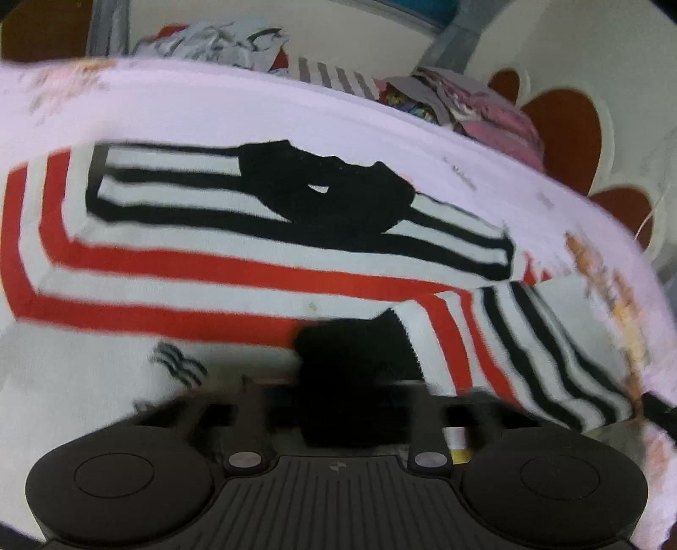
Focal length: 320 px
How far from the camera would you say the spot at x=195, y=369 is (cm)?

13.5cm.

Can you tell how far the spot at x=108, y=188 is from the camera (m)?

0.163m.

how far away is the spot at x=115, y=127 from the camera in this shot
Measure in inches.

7.7in.

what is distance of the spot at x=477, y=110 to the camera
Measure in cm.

84.1cm.

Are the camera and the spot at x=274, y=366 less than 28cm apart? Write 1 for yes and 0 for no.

1

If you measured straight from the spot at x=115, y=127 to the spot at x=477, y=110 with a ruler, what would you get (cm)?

102.0cm.

